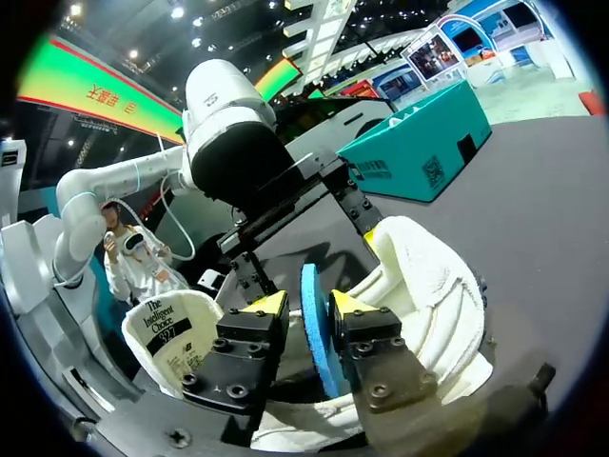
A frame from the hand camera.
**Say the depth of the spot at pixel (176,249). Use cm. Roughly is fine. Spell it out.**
Two hundred thirty-six centimetres

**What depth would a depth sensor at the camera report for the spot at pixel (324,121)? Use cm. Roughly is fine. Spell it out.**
Two hundred forty-one centimetres

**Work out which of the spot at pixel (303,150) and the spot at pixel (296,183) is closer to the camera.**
The spot at pixel (296,183)

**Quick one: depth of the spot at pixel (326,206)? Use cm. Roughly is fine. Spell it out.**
Seventy-four centimetres

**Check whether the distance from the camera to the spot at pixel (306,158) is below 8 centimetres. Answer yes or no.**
No

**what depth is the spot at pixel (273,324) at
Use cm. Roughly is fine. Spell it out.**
Eight centimetres

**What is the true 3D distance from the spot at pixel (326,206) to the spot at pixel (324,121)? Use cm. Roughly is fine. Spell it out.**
Two hundred eight centimetres

